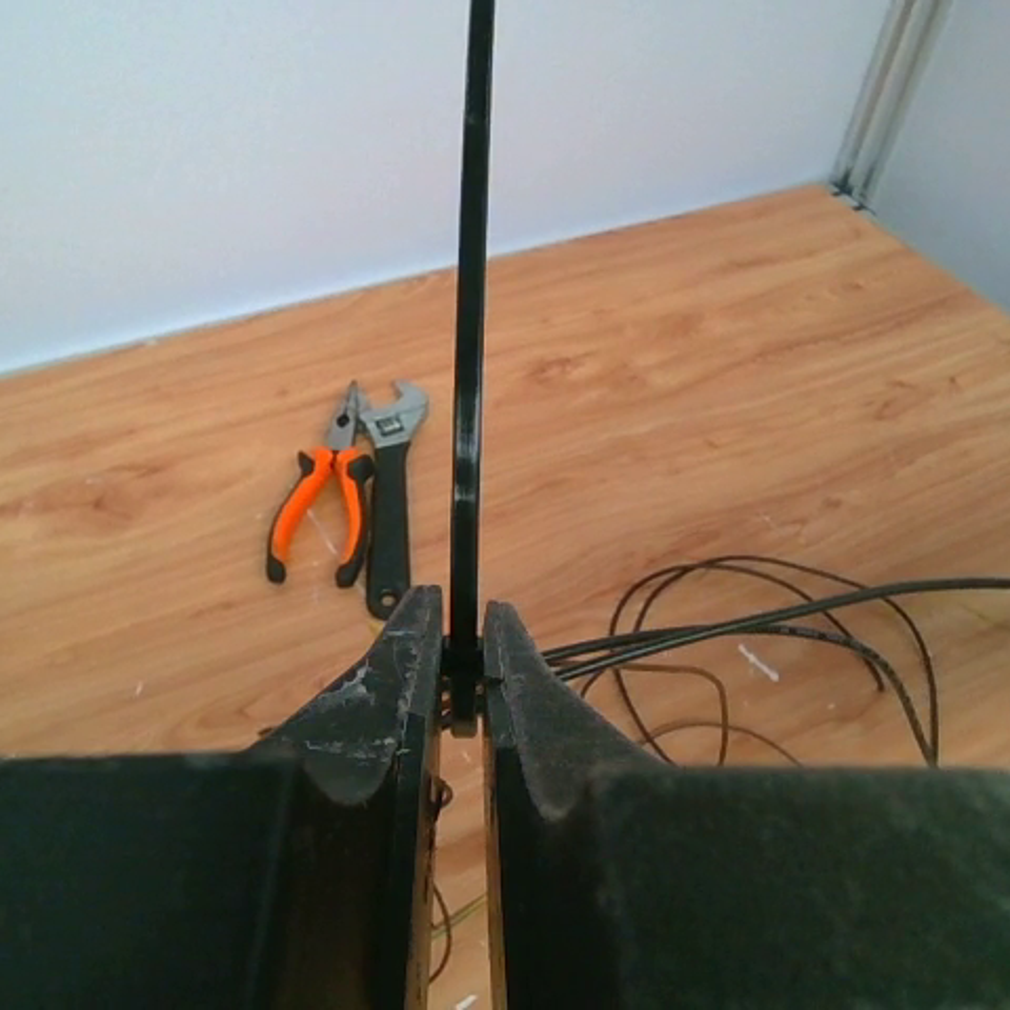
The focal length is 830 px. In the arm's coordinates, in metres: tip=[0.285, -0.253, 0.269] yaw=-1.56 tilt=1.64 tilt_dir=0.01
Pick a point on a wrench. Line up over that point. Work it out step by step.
Wrench: pixel (392, 426)
Where the gripper would land: (470, 988)
Gap right in the picture ≈ -0.057 m
Gap up in the picture ≈ 0.321 m
Picture right, in the arm's axes = (cos(yaw), sin(yaw)) = (cos(-1.56), sin(-1.56)) = (0.011, -1.000)
Picture up, in the arm's axes = (-sin(yaw), cos(yaw)) = (1.000, 0.011)
Move = gap right × picture right + gap up × picture up = -0.057 × (0.011, -1.000) + 0.321 × (1.000, 0.011) = (0.320, 0.061) m
Goal = tip + move = (0.285, -0.253) + (0.320, 0.061) = (0.605, -0.192) m
Length of the move = √(0.320² + 0.061²) = 0.326 m
Lined up already (within 0.02 m)? 0.326 ≥ 0.02, so no
